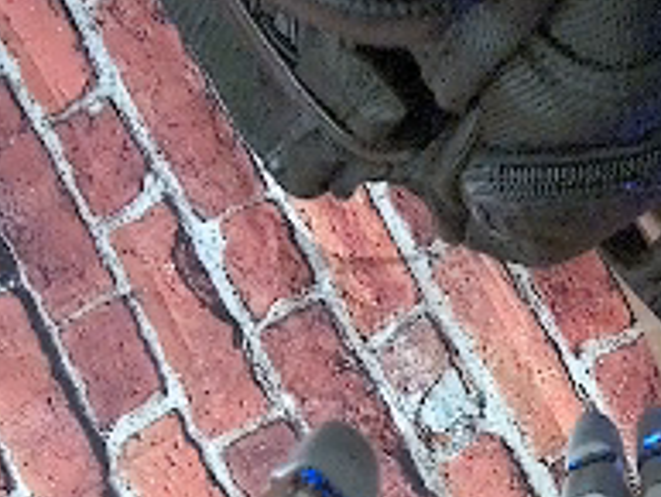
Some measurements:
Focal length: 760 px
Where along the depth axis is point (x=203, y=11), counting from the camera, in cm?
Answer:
I'd say 36.4 cm.
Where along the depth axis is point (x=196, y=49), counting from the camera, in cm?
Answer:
I'd say 38.1 cm.
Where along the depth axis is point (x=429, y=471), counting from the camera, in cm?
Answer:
I'd say 58.9 cm.
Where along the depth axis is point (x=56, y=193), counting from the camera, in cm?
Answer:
I'd say 72.2 cm.
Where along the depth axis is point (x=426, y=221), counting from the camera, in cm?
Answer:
I'd say 63.7 cm.
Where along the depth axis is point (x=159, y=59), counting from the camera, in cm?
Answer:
I'd say 71.9 cm.
